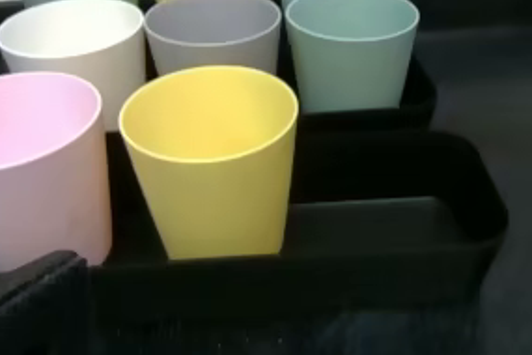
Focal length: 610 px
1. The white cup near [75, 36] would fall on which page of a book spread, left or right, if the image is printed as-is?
left
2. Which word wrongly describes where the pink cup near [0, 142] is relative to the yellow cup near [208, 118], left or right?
right
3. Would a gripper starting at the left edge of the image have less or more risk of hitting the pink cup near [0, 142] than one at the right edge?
more
